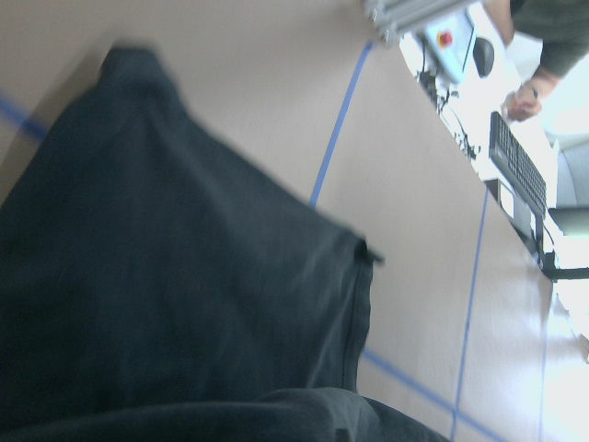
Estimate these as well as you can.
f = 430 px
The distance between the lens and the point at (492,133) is 112.0 cm.
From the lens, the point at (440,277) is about 63.3 cm away.
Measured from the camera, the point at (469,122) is 104.1 cm away.
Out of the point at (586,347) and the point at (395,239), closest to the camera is the point at (395,239).
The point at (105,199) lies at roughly 28.5 cm from the camera.
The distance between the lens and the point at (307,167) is 44.8 cm.
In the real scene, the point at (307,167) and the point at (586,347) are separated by 120.5 cm, point to point.
